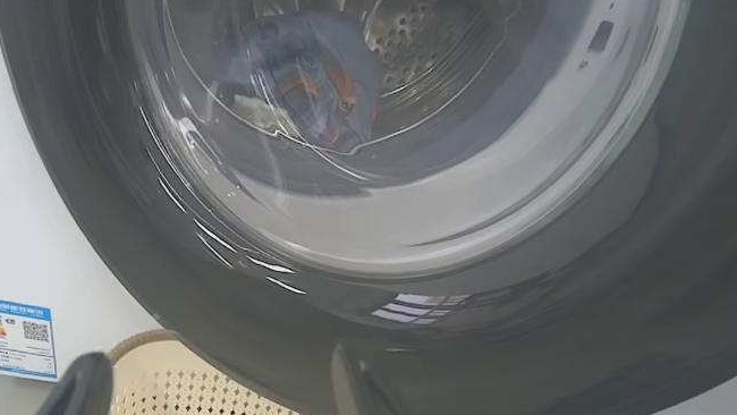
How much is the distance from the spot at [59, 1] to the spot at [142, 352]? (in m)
0.292 m
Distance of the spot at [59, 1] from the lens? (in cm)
31.7 cm
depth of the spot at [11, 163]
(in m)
0.377 m
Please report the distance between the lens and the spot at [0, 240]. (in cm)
40.9 cm
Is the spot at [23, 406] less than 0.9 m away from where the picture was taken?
yes
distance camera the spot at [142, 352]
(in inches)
18.0 in
